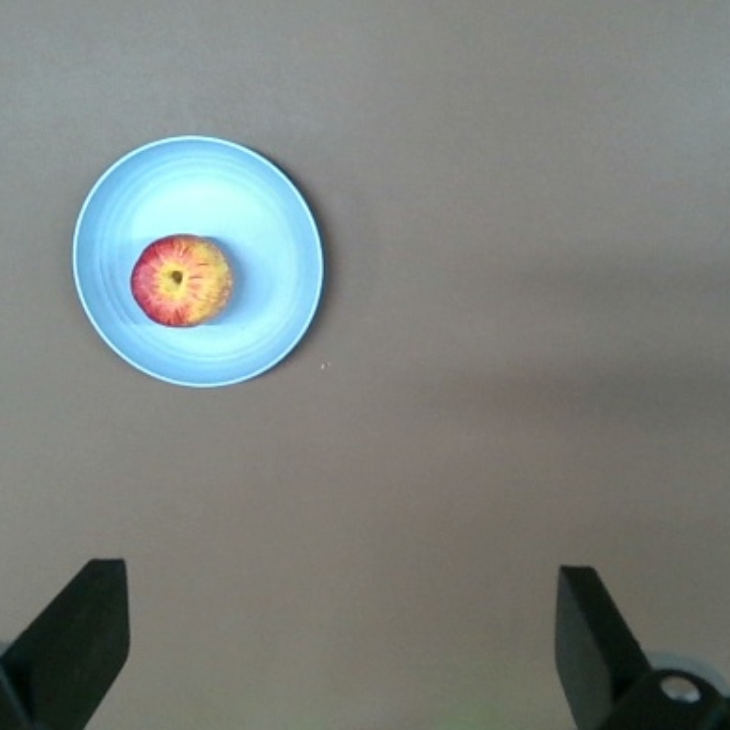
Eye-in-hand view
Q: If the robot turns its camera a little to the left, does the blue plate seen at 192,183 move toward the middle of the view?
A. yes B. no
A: A. yes
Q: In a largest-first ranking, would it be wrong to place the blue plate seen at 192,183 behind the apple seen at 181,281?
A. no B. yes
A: B. yes
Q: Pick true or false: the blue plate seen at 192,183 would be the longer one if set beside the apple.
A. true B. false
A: A. true
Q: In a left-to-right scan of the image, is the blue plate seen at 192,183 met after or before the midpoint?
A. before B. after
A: A. before
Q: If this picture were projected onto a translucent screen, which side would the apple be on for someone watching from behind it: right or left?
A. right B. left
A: A. right
